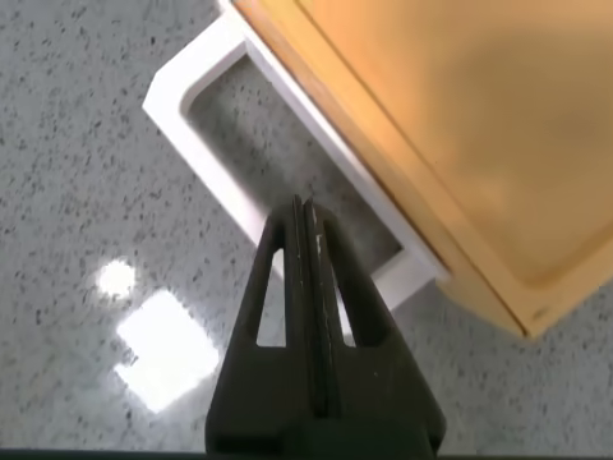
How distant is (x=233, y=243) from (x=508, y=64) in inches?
5.79

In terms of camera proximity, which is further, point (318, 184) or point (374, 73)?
point (318, 184)

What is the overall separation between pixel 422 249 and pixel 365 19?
9.1 cm

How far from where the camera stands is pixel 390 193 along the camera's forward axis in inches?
6.74

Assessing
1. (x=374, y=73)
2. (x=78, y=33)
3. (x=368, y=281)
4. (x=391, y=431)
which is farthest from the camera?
(x=78, y=33)

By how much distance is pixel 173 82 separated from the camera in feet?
0.579

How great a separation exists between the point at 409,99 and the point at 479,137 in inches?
1.13

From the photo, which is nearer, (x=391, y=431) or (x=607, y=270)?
(x=391, y=431)

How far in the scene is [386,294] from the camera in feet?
0.612

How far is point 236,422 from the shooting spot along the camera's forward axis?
2.64 inches

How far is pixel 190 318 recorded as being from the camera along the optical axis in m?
0.223

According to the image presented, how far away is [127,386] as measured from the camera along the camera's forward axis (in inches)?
8.76

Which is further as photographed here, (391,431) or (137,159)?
(137,159)

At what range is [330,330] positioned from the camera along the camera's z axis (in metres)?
0.085

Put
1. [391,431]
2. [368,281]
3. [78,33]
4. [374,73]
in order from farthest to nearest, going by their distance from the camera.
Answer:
[78,33]
[374,73]
[368,281]
[391,431]

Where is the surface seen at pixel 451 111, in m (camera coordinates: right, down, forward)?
(0.051, -0.042, 0.152)

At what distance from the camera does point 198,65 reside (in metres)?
0.177

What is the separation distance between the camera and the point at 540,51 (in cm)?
15.6

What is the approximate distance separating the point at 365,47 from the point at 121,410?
0.723ft

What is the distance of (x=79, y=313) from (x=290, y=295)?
0.179 metres

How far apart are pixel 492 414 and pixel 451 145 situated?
0.166 meters

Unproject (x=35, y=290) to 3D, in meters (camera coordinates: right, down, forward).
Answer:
(-0.151, 0.034, 0.216)

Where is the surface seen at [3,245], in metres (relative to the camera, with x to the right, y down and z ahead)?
(-0.168, 0.009, 0.214)
